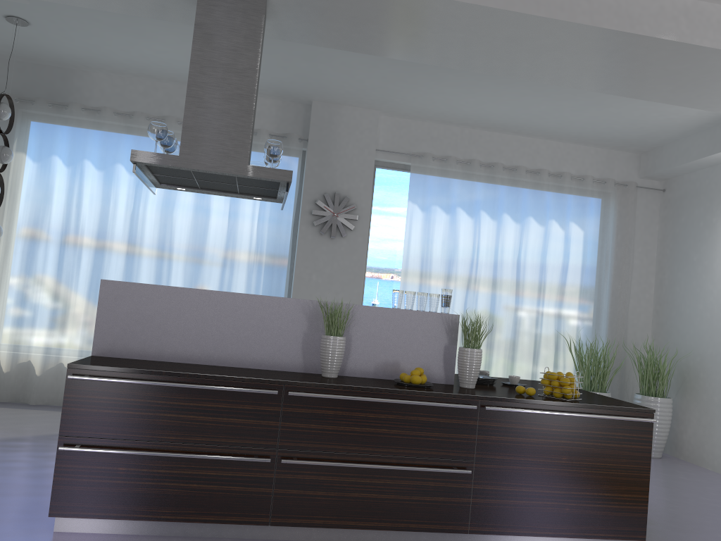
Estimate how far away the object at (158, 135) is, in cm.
396.6
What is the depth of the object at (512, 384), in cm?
430.5
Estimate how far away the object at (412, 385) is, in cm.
372.0
